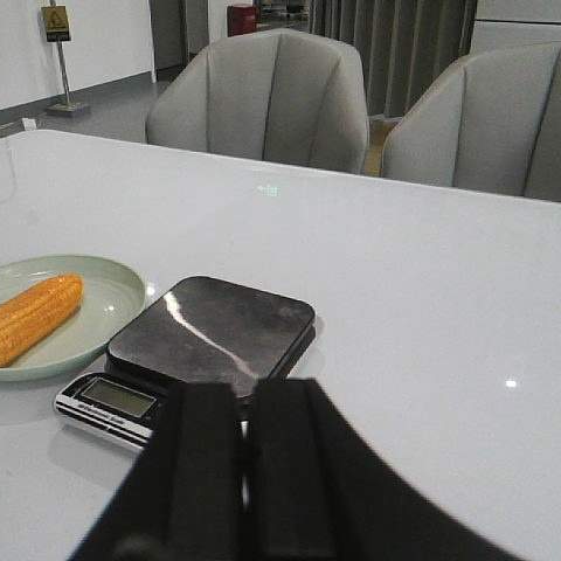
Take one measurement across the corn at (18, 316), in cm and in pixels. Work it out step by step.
Physical span ≈ 4.4 cm
Endpoints: (7, 301), (36, 342)
Span in pixels = sqrt((36 - 7)^2 + (342 - 301)^2) = 50 px
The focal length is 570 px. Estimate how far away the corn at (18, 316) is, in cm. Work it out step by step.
Depth = focal length * physical span / span in pixels = 570 * 4.4 / 50 = 50.2 cm
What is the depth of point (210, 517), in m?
0.07
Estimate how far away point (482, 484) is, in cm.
38.2
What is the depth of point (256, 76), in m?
1.26
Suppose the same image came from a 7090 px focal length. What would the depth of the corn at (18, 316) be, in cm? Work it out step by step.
Depth = focal length * physical span / span in pixels = 7090 * 4.4 / 50 = 623.9 cm
